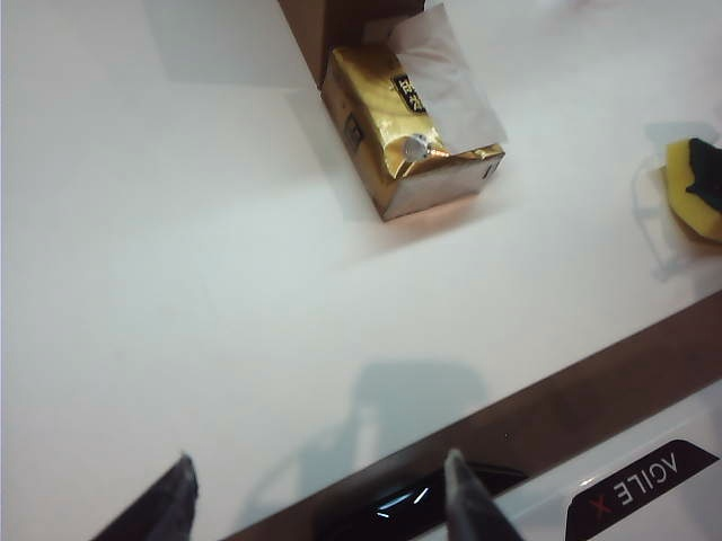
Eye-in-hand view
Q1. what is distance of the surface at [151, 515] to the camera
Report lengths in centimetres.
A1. 7.9 centimetres.

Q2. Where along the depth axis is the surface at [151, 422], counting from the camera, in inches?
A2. 13.0 inches.

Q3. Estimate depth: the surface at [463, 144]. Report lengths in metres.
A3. 0.395 metres.

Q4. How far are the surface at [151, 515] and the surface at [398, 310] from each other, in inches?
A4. 12.6 inches.

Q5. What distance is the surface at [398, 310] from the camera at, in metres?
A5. 0.394 metres.

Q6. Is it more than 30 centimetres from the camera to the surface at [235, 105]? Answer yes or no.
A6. Yes.

